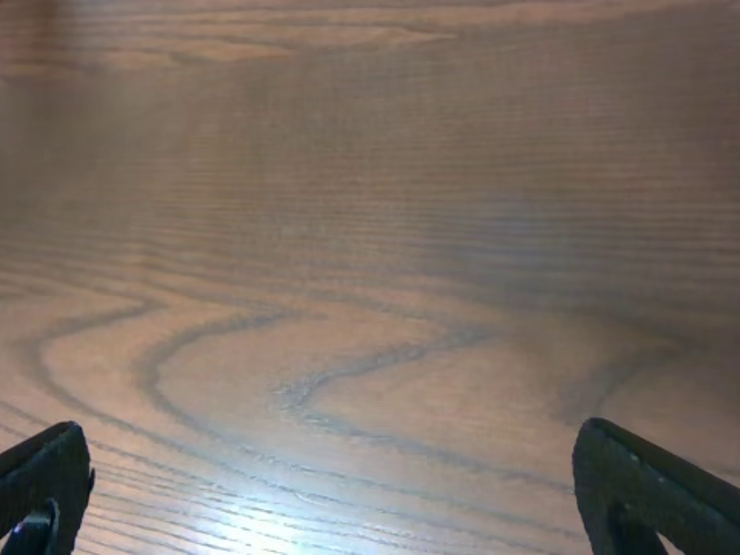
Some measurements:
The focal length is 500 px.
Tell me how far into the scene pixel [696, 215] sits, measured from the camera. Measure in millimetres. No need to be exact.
248
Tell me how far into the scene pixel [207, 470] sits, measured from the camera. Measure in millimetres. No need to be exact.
263
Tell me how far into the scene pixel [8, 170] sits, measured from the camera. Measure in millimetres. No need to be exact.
362
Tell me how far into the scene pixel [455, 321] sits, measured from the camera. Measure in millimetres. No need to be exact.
257
